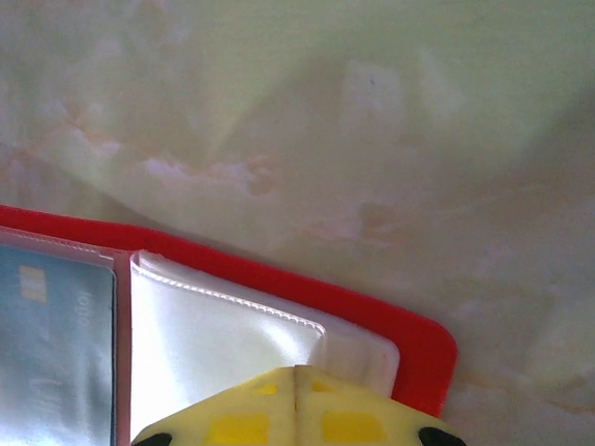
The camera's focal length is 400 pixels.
Question: Please tell me the depth of the spot at (51, 7) as seen from the camera.
A) 6.0 centimetres
B) 11.7 centimetres
Answer: B)

Question: Distance from the spot at (51, 7) to the spot at (40, 159)?
A) 0.5 centimetres
B) 4.7 centimetres
C) 2.1 centimetres
D) 1.0 centimetres
Answer: B)

Question: Guess how far the spot at (197, 13) is from the lens.
A) 5.4 centimetres
B) 9.7 centimetres
Answer: B)

